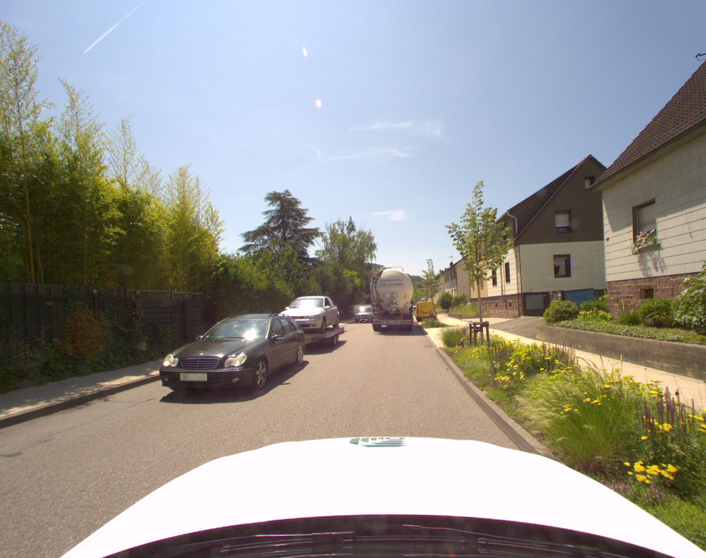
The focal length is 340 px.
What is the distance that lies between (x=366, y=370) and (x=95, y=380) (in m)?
5.64

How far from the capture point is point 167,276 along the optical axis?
458 inches

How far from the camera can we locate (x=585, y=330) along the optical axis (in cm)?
909

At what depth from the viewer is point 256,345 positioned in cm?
682

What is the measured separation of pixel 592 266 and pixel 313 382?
70.3 feet

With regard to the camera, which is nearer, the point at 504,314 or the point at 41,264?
the point at 41,264

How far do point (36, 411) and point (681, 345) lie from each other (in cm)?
1067

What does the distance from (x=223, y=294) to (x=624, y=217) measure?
48.4 feet

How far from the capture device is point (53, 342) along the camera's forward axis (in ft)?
24.2

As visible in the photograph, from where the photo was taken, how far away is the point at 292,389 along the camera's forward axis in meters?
6.33

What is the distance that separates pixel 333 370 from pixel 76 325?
5869mm

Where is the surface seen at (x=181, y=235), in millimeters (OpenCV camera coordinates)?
(-5619, -1366, 11737)

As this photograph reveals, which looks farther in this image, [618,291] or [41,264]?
[618,291]

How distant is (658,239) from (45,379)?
52.1ft

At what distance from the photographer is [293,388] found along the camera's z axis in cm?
647

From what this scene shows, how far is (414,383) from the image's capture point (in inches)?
264

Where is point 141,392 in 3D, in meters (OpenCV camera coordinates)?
(-3.96, 2.12, 6.49)

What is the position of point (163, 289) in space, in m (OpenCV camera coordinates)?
(-6.11, 0.37, 11.42)

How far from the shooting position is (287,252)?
123 ft

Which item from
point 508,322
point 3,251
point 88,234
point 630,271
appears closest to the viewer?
point 3,251

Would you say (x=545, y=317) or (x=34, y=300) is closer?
(x=34, y=300)

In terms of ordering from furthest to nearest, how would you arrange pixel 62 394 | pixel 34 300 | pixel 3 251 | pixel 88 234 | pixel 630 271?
pixel 630 271, pixel 88 234, pixel 34 300, pixel 3 251, pixel 62 394

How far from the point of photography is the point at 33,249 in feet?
24.9
